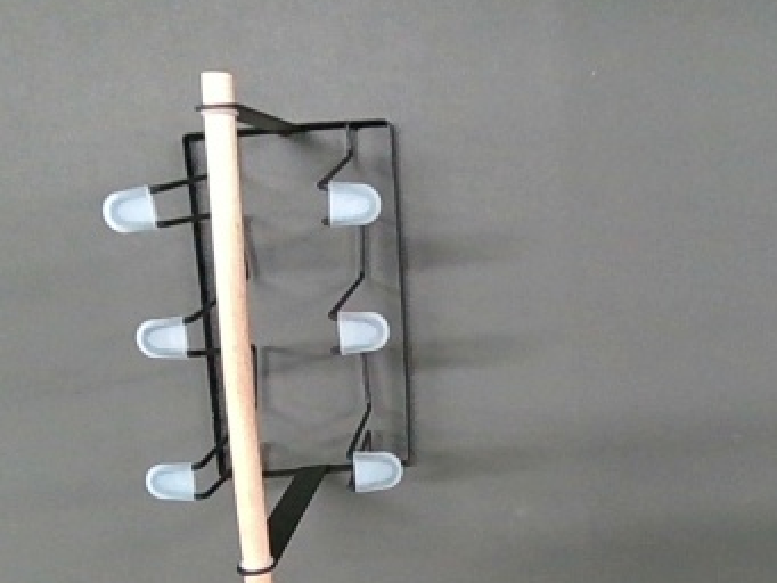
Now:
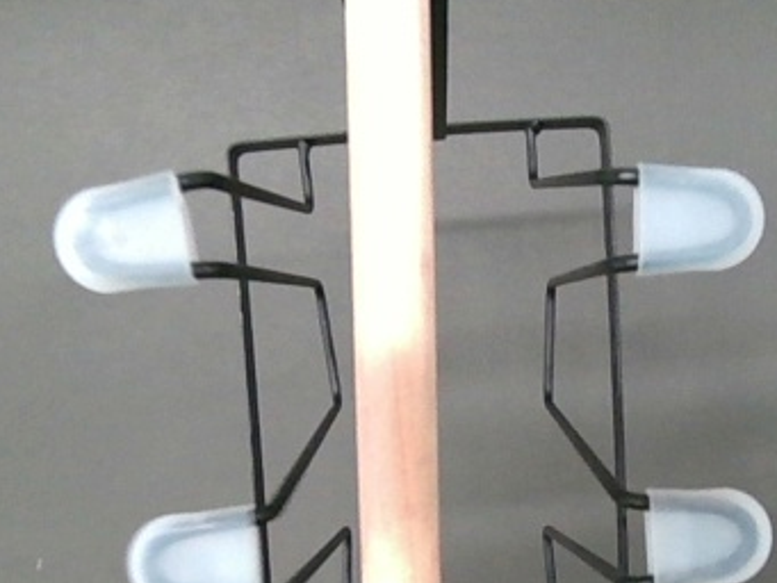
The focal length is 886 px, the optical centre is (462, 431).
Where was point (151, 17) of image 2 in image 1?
out of view
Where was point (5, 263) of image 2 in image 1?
out of view
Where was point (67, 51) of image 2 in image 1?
out of view
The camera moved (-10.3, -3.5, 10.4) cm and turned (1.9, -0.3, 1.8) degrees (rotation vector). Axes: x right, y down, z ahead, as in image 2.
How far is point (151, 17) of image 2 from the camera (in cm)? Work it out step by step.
Same point in image 1: out of view, so can't triangulate
Estimated depth ≈ 44.8 cm
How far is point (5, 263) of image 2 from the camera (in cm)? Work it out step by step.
Same point in image 1: out of view, so can't triangulate
Estimated depth ≈ 47.3 cm
